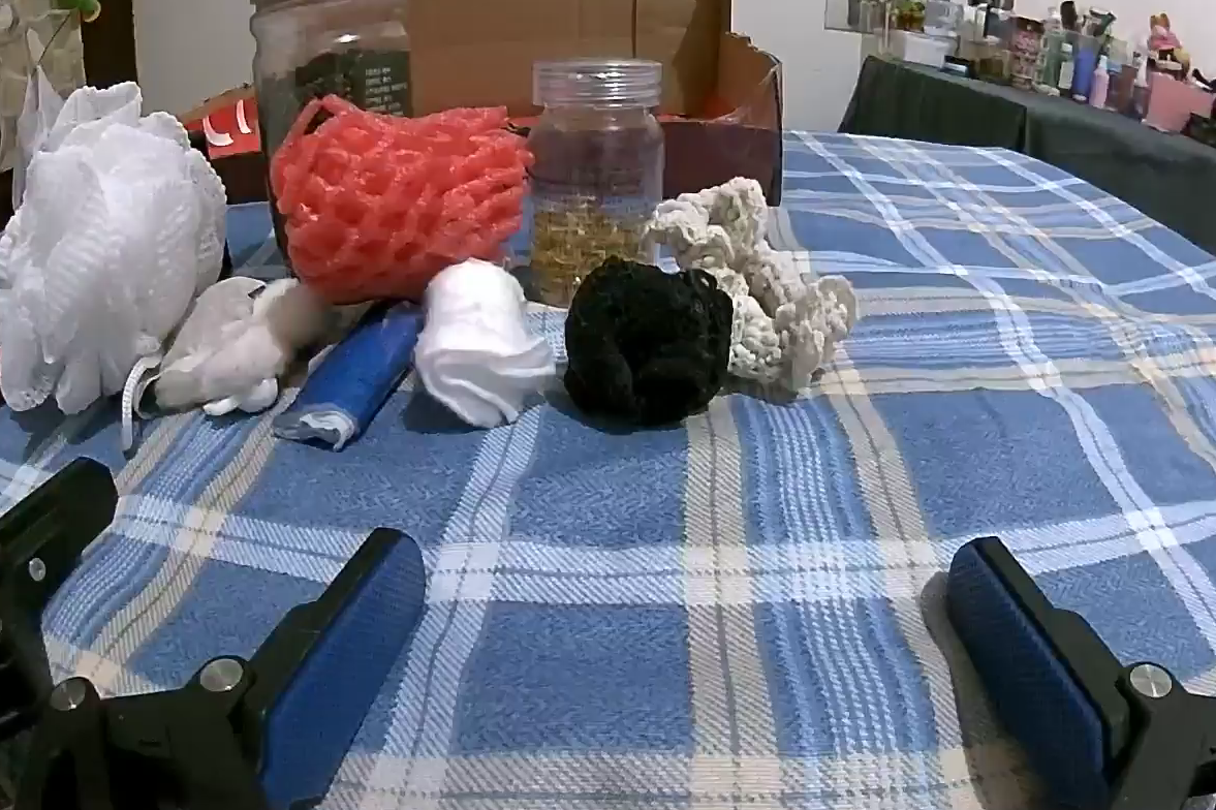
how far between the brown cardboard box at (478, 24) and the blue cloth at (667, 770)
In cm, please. 54.5 cm.
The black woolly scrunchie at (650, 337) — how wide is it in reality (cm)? 3.9 cm.
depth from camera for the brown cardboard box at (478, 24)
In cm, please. 46.6 cm.
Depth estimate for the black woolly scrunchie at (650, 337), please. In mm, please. 144 mm.
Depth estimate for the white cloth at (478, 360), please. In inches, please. 5.5 in.
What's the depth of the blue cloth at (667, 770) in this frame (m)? 0.077 m.
